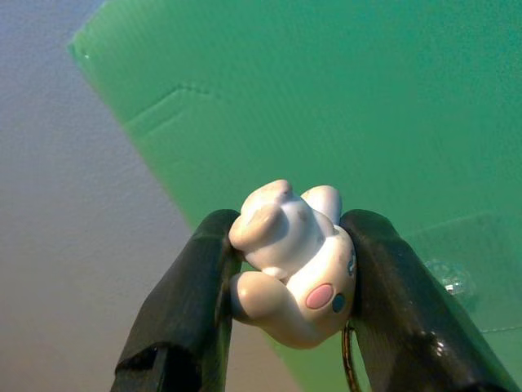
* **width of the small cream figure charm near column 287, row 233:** 2.5 centimeters
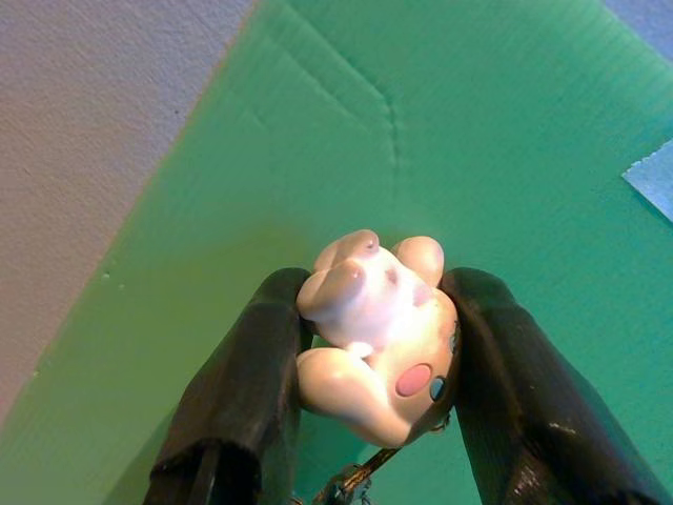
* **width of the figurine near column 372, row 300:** 2.5 centimeters
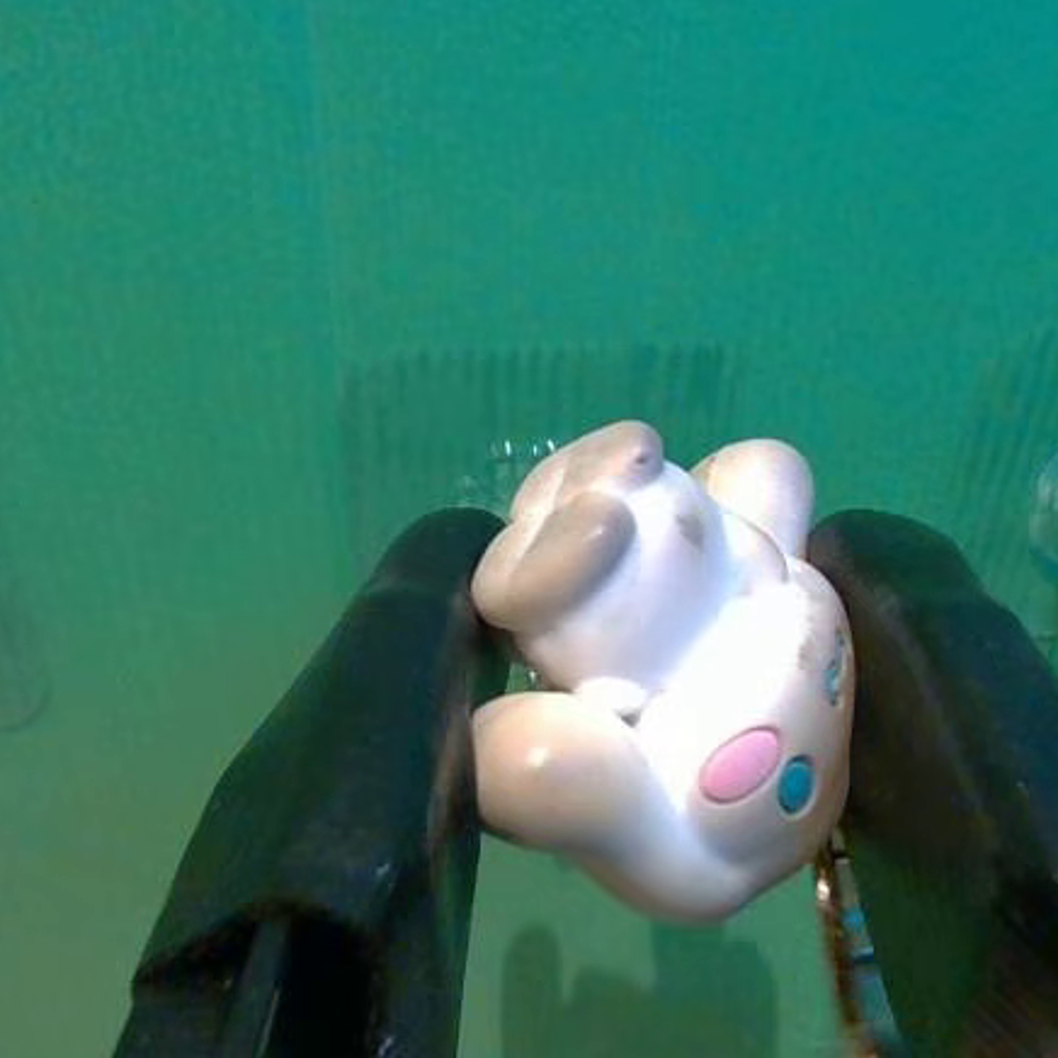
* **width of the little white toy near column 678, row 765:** 2.5 centimeters
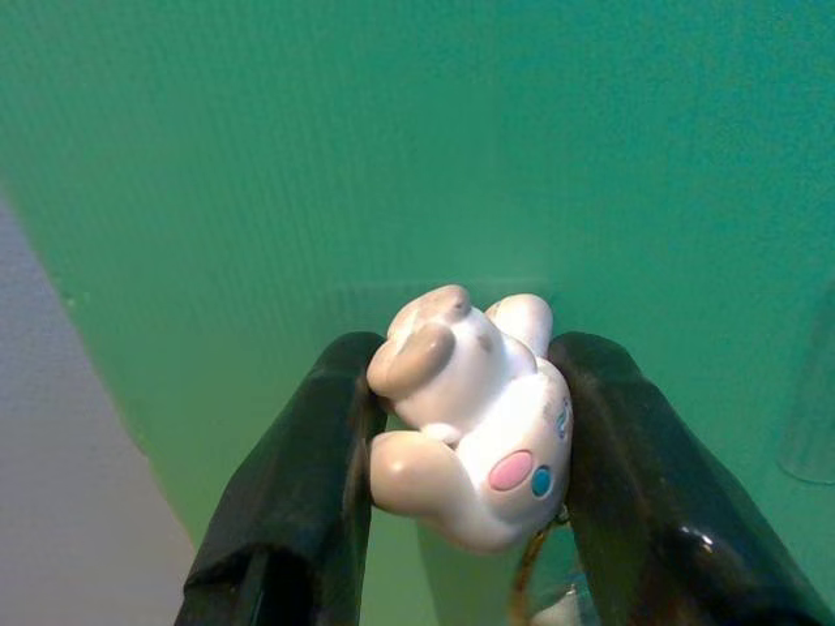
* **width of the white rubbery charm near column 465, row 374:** 2.5 centimeters
